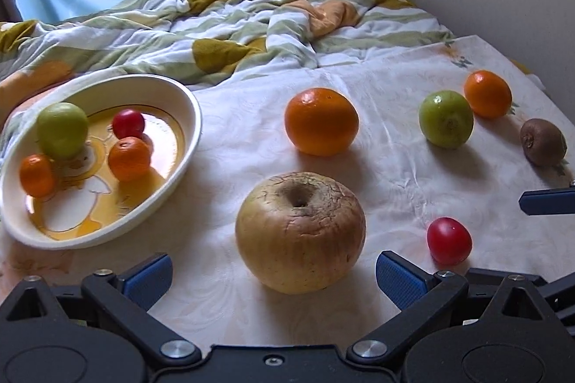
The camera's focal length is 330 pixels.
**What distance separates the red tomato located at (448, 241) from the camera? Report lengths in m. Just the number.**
0.184

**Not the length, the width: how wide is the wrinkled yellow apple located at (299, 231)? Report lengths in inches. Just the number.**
2.7

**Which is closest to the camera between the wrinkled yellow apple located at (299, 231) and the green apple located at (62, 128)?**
wrinkled yellow apple

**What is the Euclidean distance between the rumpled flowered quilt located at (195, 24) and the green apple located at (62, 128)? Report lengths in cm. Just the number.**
76.6

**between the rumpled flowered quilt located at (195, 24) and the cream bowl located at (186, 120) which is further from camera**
rumpled flowered quilt

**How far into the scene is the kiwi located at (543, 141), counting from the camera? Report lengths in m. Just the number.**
0.227

